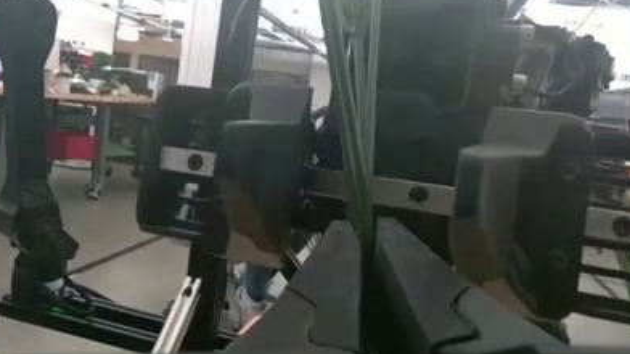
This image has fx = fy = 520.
Does the spot at pixel (357,20) fall at a range of less than 0.06 m from the camera? Yes or no?
No.
How much distance lies between the spot at pixel (171,259) and the spot at pixel (31,348), point to point, in m?
1.20
how far is it the spot at pixel (357,20) to the spot at pixel (84,36)
Use m.
4.88
What depth does the camera see the spot at pixel (399,277) at, in m?
0.08
In terms of distance from the camera, does the spot at pixel (171,259) exceed the spot at pixel (31,348)? Yes or no?
Yes.
does the spot at pixel (129,8) sit further than 2 m away from the lens
Yes or no?
Yes.
What depth would a depth sensor at the camera report for the spot at pixel (108,317), in m?
0.66
